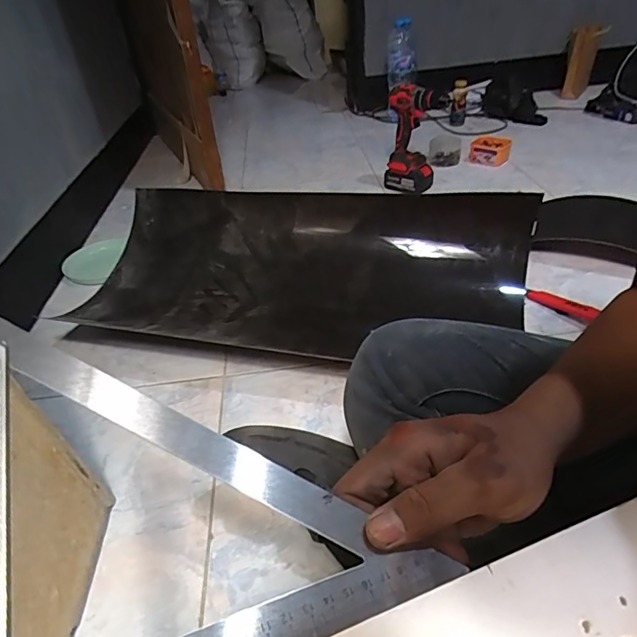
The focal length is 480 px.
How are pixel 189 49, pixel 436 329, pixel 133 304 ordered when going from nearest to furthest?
pixel 436 329
pixel 133 304
pixel 189 49

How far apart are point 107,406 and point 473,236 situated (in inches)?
29.41

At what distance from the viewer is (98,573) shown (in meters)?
0.53

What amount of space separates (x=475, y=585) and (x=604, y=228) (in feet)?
2.75

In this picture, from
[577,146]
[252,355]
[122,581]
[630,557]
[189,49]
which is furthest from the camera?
[577,146]

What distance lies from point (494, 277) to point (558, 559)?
67.2 cm

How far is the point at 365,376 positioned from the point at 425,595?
0.789 feet

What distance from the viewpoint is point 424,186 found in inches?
51.43

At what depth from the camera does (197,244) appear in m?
0.98

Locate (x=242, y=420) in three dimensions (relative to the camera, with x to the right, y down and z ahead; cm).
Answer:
(-11.0, 14.8, 69.3)

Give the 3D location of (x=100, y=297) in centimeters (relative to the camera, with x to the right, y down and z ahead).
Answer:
(-40.9, -3.9, 89.7)

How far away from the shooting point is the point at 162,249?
99.1 cm

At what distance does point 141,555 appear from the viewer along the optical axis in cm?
54.1

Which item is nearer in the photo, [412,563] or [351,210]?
[412,563]

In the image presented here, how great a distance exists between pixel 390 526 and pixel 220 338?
574 mm

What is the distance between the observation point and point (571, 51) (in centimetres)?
195.1

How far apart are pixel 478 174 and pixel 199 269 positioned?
2.915 ft

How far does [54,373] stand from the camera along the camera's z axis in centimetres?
25.0

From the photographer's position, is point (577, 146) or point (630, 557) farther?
point (577, 146)

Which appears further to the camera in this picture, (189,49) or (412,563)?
(189,49)

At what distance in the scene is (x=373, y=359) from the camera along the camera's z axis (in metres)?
0.44

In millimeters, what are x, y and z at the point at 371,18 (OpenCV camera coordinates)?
(213, -1200, 1908)

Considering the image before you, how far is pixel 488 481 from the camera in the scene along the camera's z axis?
23.2cm
